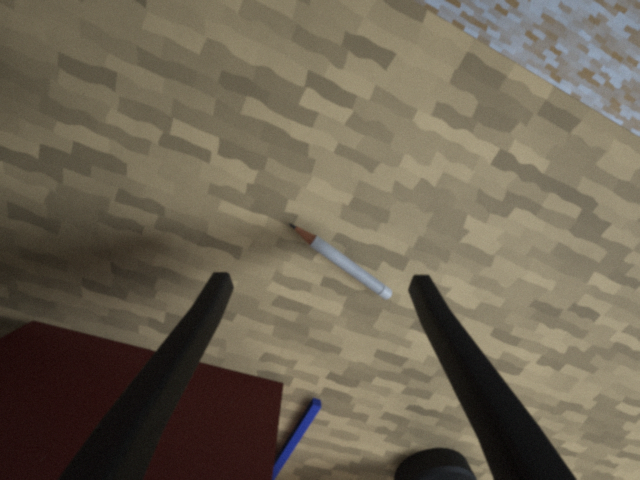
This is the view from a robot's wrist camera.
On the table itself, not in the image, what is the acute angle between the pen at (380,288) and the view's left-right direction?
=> 38 degrees
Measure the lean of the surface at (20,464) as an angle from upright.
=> 0 degrees
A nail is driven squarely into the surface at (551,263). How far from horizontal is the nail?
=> 90 degrees
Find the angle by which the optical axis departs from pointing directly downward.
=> 17 degrees
